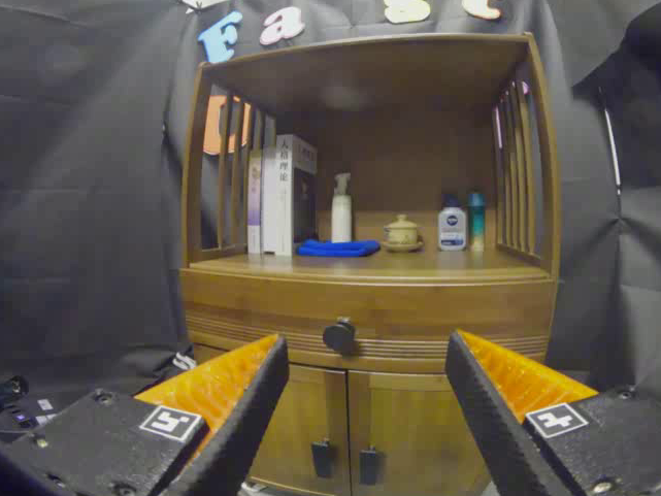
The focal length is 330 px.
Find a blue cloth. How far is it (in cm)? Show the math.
Location: (315, 246)
Edges: (299, 248), (378, 249)
Apparent size = sqrt((378 - 299)^2 + (249 - 248)^2) = 79 px
Actual size ≈ 15.6 cm
Depth = focal length * actual size / apparent size = 330 * 15.6 / 79 = 65.2 cm
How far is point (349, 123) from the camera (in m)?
0.783
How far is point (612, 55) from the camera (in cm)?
67.3
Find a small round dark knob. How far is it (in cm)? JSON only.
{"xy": [338, 334], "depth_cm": 36.4}
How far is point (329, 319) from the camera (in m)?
0.412
